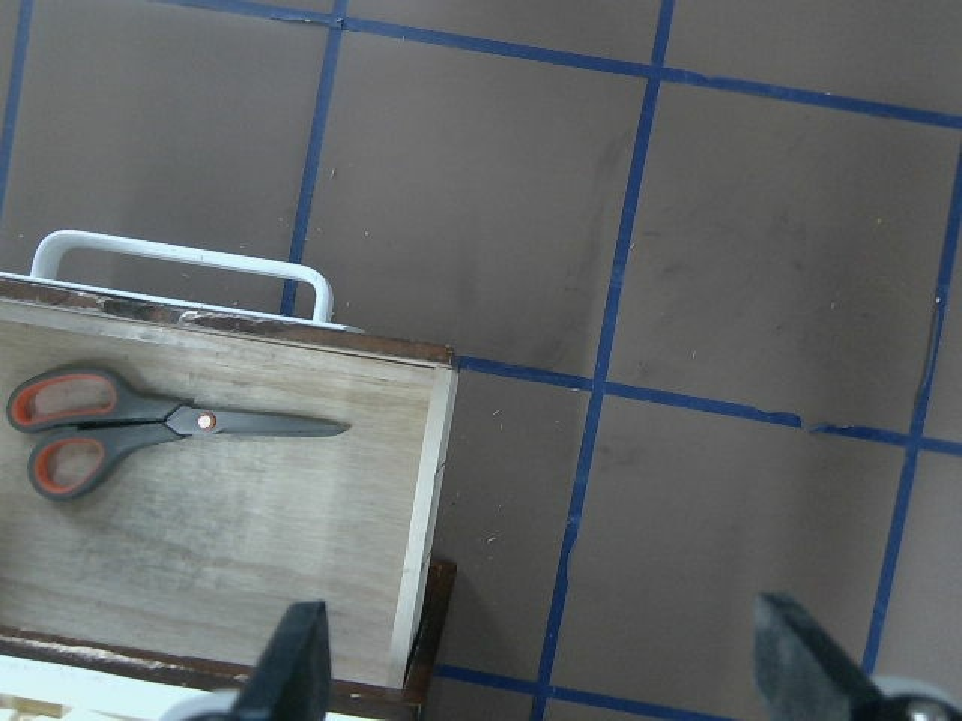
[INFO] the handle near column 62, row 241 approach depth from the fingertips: 23.8 cm
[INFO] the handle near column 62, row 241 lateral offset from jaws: 25.0 cm to the left
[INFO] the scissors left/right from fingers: 23.9 cm to the left
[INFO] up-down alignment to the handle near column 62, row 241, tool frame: 10.2 cm up
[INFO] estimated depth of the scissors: 40.6 cm
